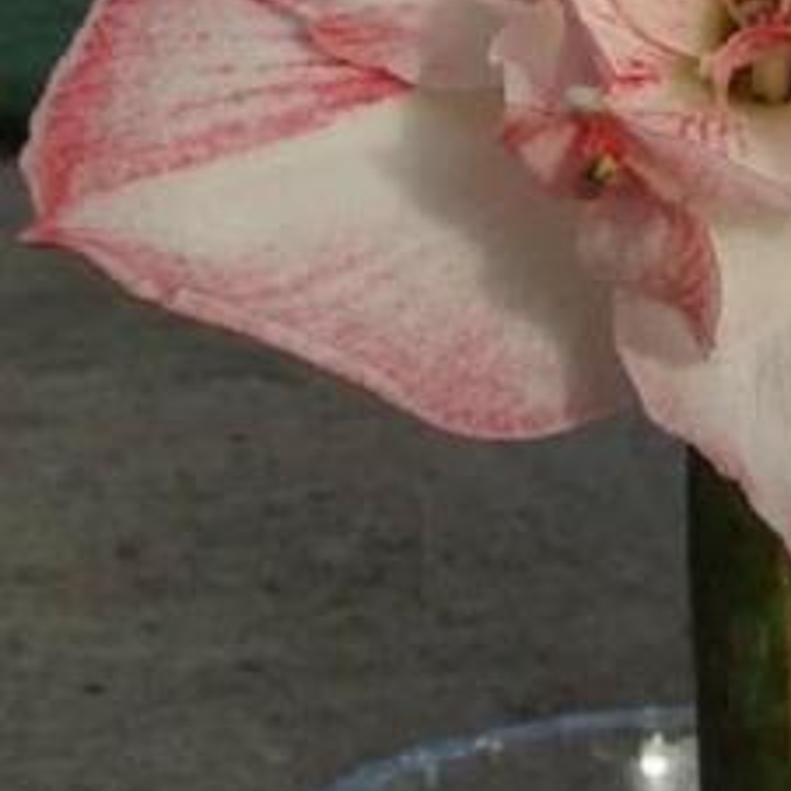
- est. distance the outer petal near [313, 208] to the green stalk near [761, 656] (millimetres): 93
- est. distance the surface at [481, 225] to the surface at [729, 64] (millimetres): 32
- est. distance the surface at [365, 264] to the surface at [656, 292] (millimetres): 34
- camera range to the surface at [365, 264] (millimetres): 555
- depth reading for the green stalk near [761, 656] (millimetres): 613
